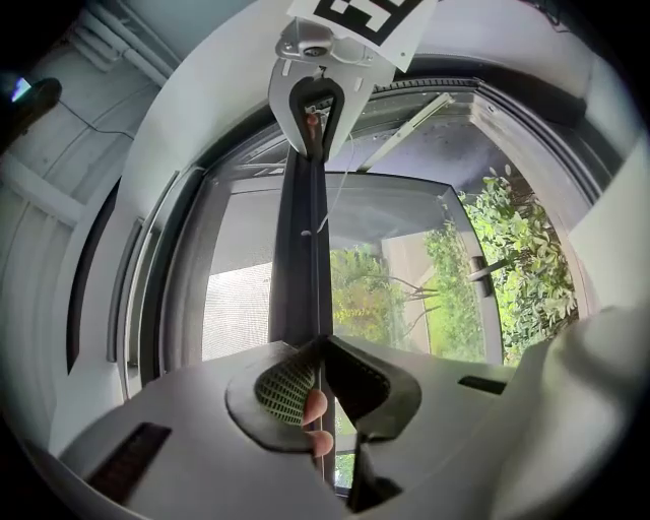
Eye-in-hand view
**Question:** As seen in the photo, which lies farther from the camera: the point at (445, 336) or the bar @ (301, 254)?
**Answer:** the point at (445, 336)

